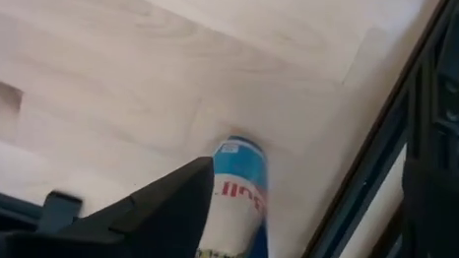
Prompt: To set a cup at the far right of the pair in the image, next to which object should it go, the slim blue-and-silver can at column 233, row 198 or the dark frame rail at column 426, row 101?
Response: The dark frame rail.

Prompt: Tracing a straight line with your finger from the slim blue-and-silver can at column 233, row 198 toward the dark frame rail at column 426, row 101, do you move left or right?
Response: Right.

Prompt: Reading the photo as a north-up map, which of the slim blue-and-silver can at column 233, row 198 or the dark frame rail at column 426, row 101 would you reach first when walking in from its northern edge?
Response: The dark frame rail.

